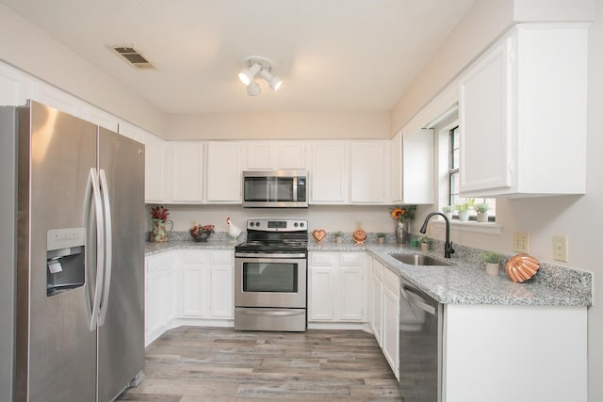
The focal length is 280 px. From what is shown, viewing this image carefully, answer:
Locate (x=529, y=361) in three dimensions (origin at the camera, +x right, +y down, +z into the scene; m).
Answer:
(0.98, 0.69, 1.20)

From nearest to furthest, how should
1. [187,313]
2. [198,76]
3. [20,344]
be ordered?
[20,344], [198,76], [187,313]

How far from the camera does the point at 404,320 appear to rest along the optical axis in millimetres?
1756

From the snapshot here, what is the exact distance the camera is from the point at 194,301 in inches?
119

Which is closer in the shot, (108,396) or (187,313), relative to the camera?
(108,396)

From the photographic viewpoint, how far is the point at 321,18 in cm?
177

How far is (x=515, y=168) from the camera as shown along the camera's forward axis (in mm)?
1240

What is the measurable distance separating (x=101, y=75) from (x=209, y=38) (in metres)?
1.16

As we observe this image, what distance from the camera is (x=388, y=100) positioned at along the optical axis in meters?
3.06

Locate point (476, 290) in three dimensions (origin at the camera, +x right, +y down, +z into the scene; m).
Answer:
(0.82, 0.42, 1.32)

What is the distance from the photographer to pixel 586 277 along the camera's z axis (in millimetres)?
1190

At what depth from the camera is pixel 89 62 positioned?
89.8 inches

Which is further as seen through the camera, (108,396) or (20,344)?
(108,396)

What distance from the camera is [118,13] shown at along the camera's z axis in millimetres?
1742

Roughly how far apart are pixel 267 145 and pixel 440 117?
1.96m

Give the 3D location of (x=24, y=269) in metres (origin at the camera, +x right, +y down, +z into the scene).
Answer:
(-1.18, 0.29, 1.19)

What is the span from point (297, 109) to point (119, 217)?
2.30 metres

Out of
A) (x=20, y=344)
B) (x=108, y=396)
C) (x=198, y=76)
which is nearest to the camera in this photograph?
(x=20, y=344)

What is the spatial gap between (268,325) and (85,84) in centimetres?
271

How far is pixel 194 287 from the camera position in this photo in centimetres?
304

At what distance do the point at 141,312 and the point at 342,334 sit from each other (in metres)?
1.88

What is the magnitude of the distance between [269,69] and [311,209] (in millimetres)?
1798

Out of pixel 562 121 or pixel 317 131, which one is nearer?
pixel 562 121
